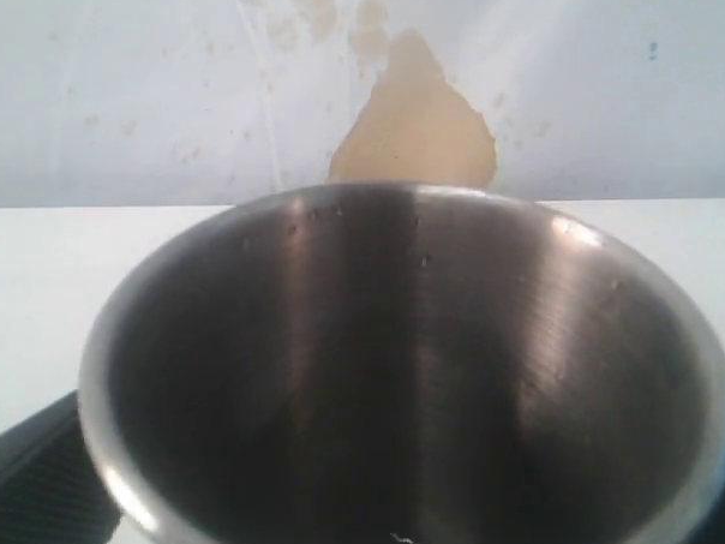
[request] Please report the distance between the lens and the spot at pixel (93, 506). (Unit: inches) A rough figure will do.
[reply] Looks like 4 in.
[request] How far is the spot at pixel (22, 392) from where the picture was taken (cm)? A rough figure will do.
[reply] Its depth is about 28 cm.
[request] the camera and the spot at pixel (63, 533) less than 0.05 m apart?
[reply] No.
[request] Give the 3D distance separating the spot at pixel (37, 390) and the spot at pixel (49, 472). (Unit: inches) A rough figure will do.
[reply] Best guess: 8 in.
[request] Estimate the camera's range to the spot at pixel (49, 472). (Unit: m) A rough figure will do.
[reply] About 0.09 m.
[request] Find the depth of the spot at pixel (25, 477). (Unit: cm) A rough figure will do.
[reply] Roughly 8 cm from the viewpoint.
